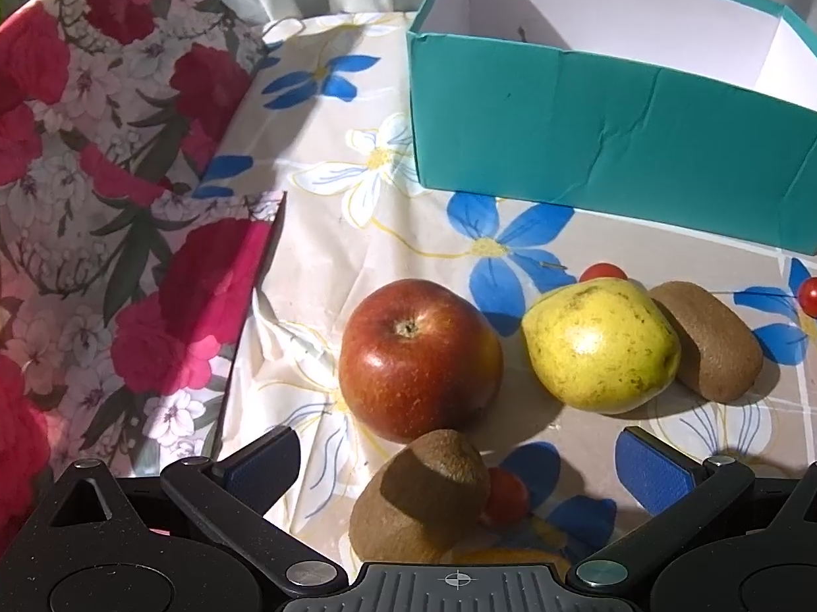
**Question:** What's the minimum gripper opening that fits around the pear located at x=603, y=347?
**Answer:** 58 mm.

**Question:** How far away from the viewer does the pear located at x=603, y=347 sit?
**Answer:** 188 mm.

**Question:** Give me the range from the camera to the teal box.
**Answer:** 221 mm.

